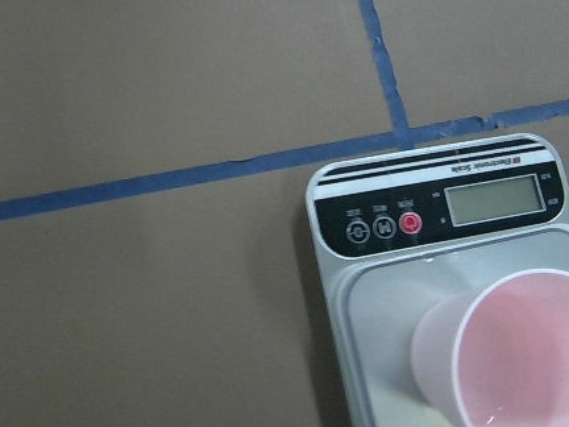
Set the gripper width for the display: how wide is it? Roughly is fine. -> 2 cm
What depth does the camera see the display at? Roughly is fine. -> 34 cm
